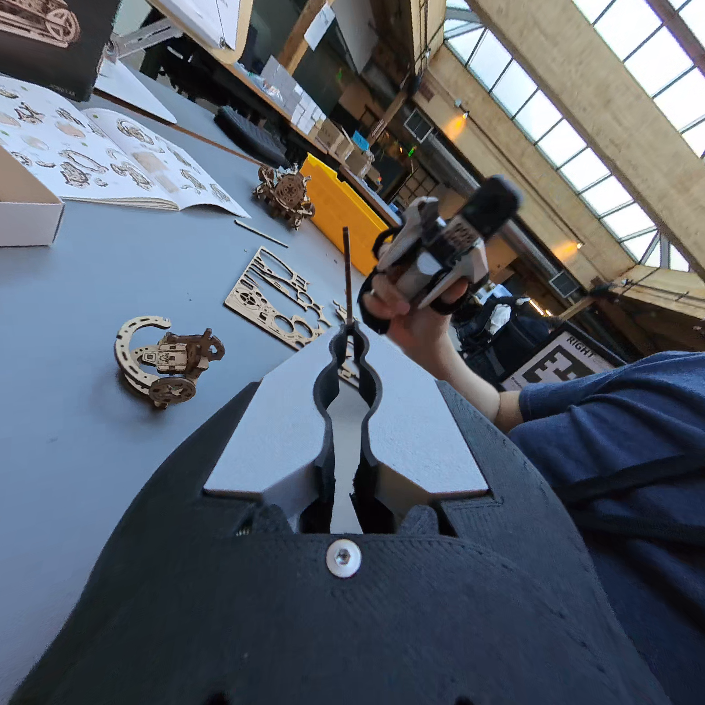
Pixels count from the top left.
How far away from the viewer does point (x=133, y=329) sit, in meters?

I'd say 0.167 m.

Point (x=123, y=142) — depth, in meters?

Approximately 0.325 m.

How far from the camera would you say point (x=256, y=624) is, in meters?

It's about 0.043 m away.

